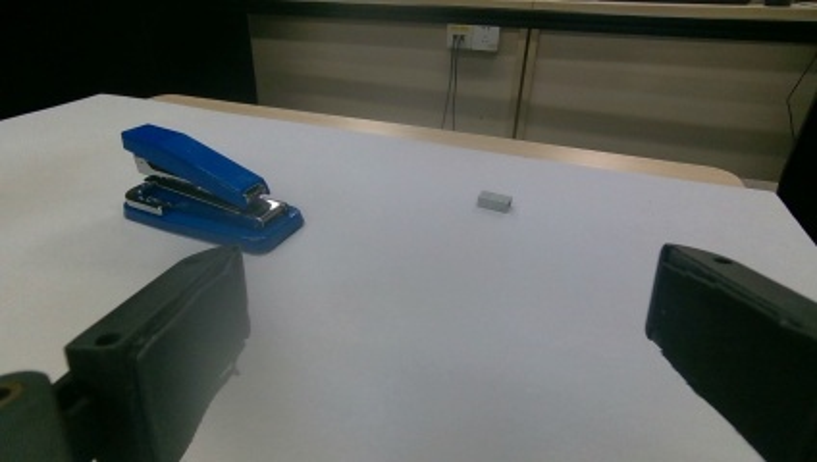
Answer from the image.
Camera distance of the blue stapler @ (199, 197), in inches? Around 11.2 inches.
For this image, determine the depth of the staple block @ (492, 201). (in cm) Around 31.4 centimeters.
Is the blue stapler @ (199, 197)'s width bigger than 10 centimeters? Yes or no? No.
